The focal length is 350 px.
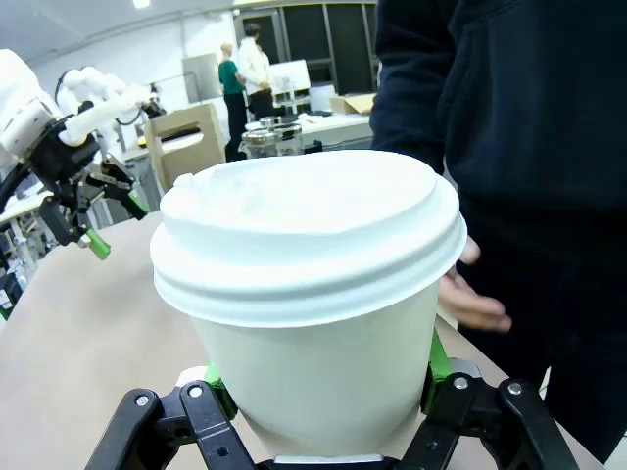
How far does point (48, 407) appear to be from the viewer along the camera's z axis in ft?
0.921

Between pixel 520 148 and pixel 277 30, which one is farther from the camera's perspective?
pixel 277 30

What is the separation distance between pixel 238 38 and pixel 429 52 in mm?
6156

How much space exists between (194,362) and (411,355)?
301 mm

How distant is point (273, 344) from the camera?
7.7cm

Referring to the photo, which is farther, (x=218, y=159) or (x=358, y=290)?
(x=218, y=159)

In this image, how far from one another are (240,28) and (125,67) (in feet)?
6.684

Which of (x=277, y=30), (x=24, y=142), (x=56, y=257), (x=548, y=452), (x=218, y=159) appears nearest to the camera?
(x=548, y=452)

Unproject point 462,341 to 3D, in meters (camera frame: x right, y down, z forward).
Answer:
(0.140, 0.092, 0.307)

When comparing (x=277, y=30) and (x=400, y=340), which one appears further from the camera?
(x=277, y=30)

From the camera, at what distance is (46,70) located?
4.222 metres

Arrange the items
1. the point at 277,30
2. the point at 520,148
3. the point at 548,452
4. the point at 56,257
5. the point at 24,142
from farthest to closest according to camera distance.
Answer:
the point at 277,30 > the point at 56,257 > the point at 24,142 > the point at 520,148 > the point at 548,452

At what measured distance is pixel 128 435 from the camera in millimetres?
76

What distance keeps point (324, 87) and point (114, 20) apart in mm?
3436

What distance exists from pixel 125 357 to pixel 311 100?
4.734 m

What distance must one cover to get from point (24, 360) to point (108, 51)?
6.162 meters

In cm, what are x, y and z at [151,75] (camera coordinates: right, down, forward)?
(-268.0, -276.9, 505.9)

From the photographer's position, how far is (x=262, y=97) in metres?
3.954

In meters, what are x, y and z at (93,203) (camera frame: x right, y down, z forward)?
(-0.276, -0.050, 0.390)

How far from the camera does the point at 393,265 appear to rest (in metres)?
0.069

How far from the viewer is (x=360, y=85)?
5.990 meters

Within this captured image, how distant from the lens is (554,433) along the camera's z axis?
0.221 feet

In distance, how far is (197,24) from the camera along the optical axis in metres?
5.049
